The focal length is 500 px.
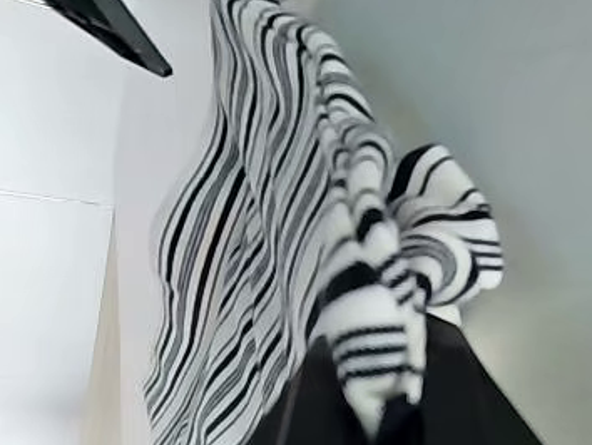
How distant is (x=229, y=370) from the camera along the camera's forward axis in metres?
0.188

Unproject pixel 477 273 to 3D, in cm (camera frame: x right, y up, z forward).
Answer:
(3.3, -0.9, 9.0)

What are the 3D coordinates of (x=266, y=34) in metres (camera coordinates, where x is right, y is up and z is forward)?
(-0.008, 0.054, 0.162)

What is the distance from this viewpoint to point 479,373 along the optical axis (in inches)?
2.47

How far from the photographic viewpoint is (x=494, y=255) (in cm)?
9.3

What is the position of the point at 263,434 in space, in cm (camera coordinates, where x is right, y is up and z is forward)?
(-0.4, -2.6, 5.9)

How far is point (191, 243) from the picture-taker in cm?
23.6

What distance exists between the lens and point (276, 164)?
150 millimetres

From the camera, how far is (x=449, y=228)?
0.090 meters

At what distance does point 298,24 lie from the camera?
0.499 ft

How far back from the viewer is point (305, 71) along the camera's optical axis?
0.145m

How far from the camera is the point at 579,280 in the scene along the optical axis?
0.091 m
